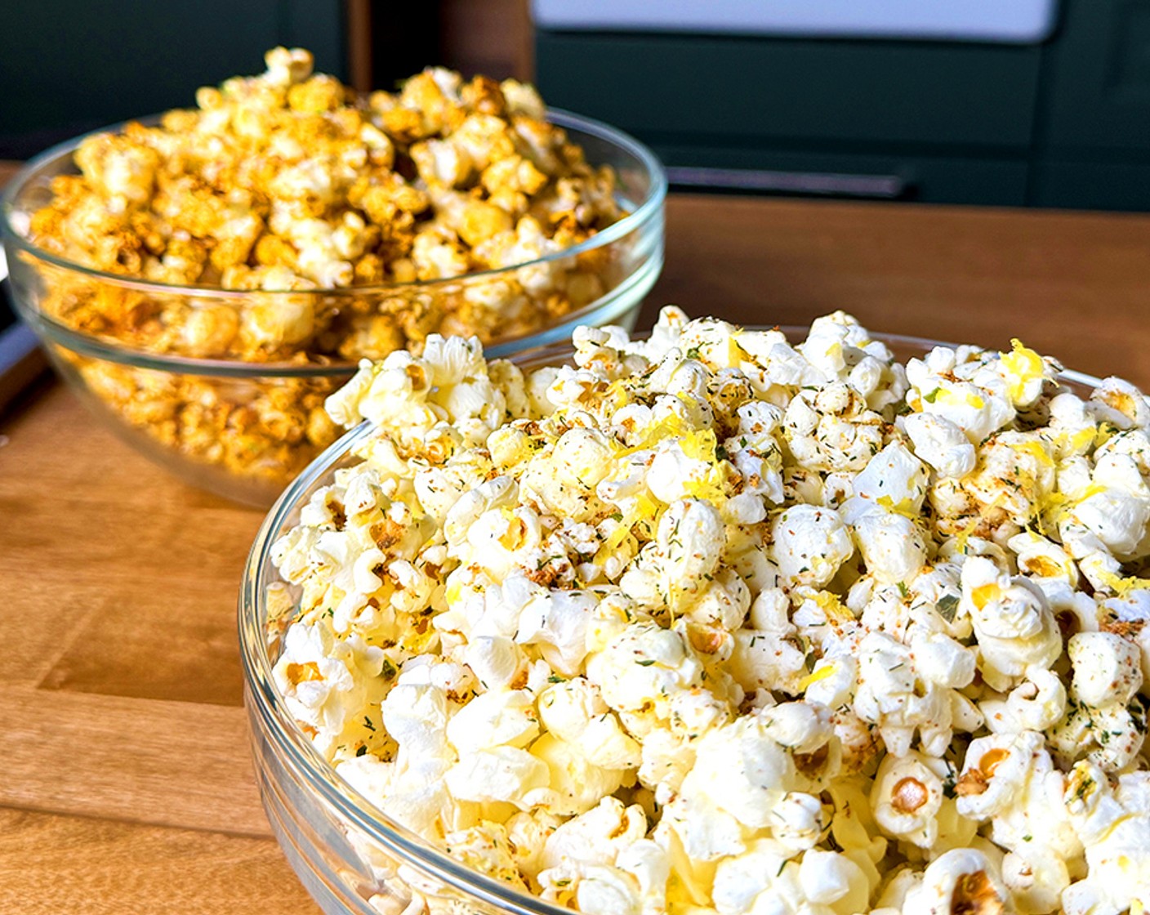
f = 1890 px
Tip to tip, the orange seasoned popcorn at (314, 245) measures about 220 mm.
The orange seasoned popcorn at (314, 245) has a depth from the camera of 694 mm.
